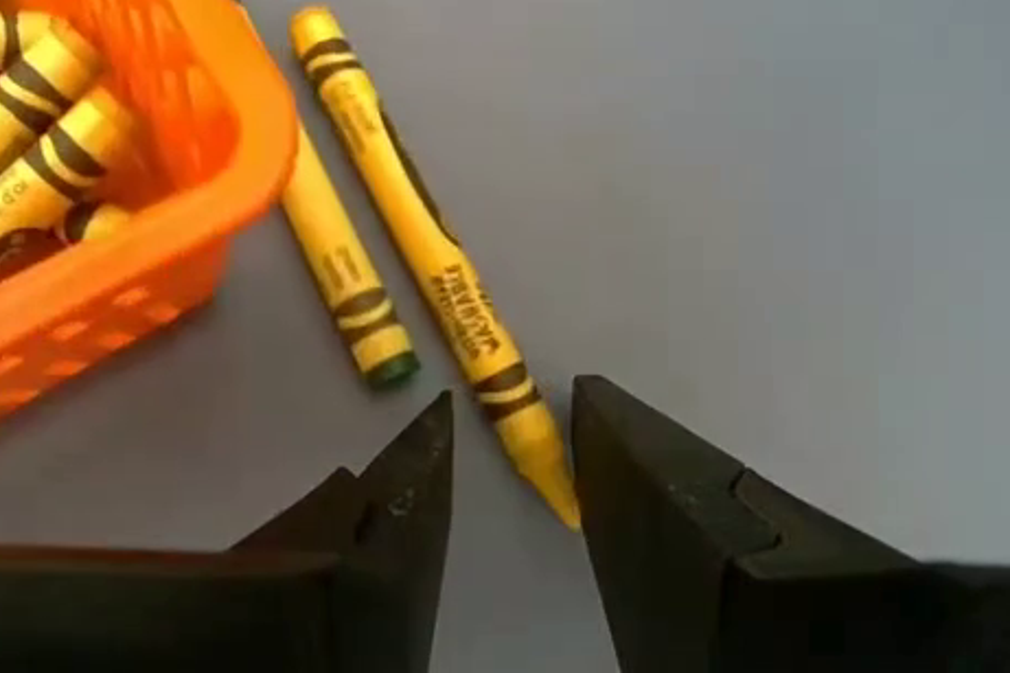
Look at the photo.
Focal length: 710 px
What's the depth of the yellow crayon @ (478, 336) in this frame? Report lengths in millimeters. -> 108 millimeters
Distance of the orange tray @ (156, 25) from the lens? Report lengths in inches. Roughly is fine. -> 3 inches
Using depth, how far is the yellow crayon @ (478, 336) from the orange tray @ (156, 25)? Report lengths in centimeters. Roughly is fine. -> 6 centimeters
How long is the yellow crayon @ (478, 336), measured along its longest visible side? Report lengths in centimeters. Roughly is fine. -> 9 centimeters
